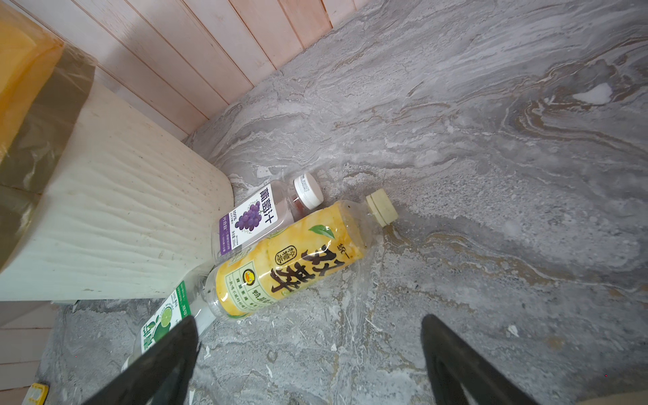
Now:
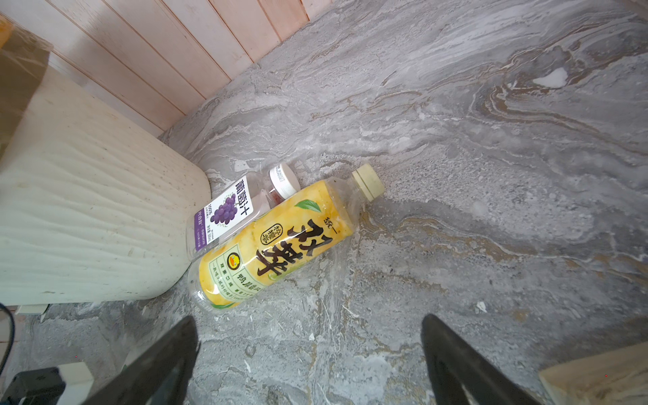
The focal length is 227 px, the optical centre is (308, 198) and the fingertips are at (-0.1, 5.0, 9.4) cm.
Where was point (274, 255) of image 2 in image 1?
[288, 275]
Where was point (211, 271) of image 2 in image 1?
[227, 284]
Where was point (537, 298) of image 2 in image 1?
[575, 326]
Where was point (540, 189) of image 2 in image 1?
[579, 212]
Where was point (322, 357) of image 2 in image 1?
[344, 368]
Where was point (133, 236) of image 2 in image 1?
[164, 239]
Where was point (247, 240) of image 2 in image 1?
[262, 258]
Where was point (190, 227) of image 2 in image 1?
[215, 232]
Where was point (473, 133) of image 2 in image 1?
[506, 149]
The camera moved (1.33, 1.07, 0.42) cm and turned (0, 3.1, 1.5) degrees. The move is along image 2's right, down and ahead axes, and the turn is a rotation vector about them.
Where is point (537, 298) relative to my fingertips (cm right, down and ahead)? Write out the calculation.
Same point in image 1: (575, 326)
Lens distortion: small, but non-square pixels can throw off triangulation
Estimated depth ~ 15.5 cm
Right of the camera ~ 15.8 cm
Down from the camera ~ 6.4 cm
From the fingertips = (right, down, depth) - fingertips = (15.8, 6.4, 15.5) - (-0.1, 5.0, 9.4) = (15.9, 1.4, 6.1) cm
If I closed now, would that point be between the fingertips? no
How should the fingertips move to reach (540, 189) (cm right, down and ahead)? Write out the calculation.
Same point in image 1: (579, 212)
Lens distortion: small, but non-square pixels can throw off triangulation
Estimated depth ~ 17.4 cm
Right of the camera = (x - centre x) * depth / focal length = (540 - 308) * 17.4 / 227 = 17.8 cm
Down from the camera = (y - centre y) * depth / focal length = (189 - 198) * 17.4 / 227 = -0.7 cm
From the fingertips = (right, down, depth) - fingertips = (17.8, -0.7, 17.4) - (-0.1, 5.0, 9.4) = (17.9, -5.7, 8.0) cm
If I closed now, would that point be between the fingertips? no
